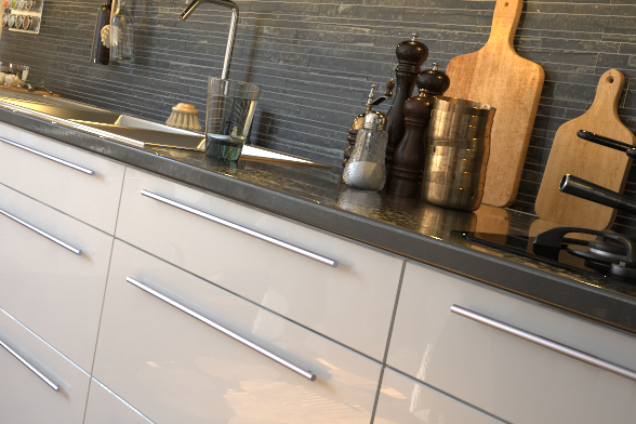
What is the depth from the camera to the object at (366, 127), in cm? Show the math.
Opposite edges: (374, 84), (365, 190)
Physical size parallel to the image plane ~ 18.6 cm
Apparent size = sqrt((374 - 365)**2 + (190 - 84)**2) = 106 px
Focal length ~ 960 px
Distance = focal length * physical size / apparent size = 960 * 18.6 / 106 = 168.5 cm
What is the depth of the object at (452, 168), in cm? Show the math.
Opposite edges: (424, 167), (486, 171)
Physical size parallel to the image plane ~ 10.2 cm
Apparent size = sqrt((486 - 424)**2 + (171 - 167)**2) = 62 px
Distance = focal length * physical size / apparent size = 960 * 10.2 / 62 = 157.9 cm
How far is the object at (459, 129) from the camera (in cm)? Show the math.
Opposite edges: (428, 128), (489, 134)
Physical size parallel to the image plane ~ 10.1 cm
Apparent size = sqrt((489 - 428)**2 + (134 - 128)**2) = 61 px
Distance = focal length * physical size / apparent size = 960 * 10.1 / 61 = 159.0 cm
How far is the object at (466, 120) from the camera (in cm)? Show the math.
Opposite edges: (431, 120), (492, 120)
Physical size parallel to the image plane ~ 10.0 cm
Apparent size = 492 - 431 = 61 px
Distance = focal length * physical size / apparent size = 960 * 10.0 / 61 = 157.4 cm
